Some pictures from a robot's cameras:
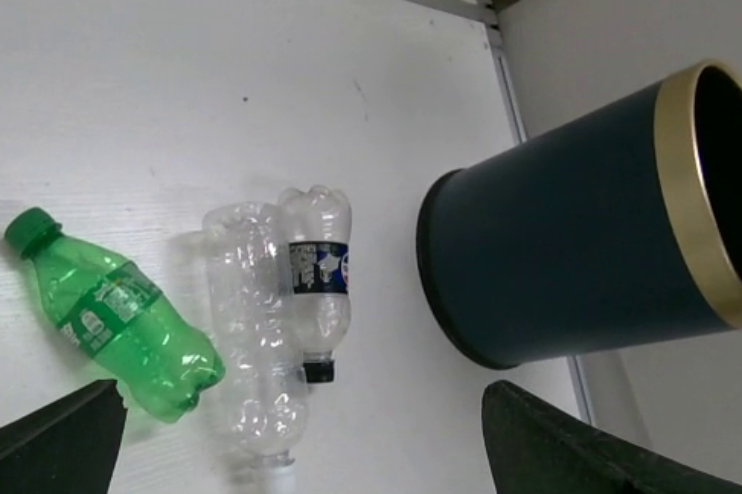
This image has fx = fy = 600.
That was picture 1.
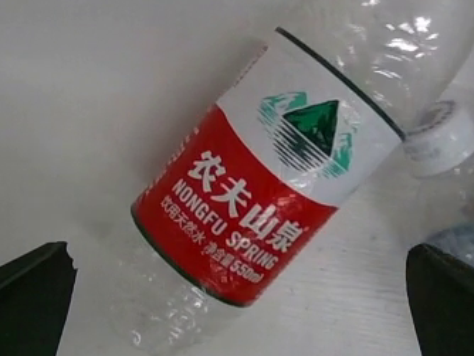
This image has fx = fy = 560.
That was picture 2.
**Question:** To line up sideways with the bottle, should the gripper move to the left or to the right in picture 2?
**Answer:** right

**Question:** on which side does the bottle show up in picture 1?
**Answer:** left

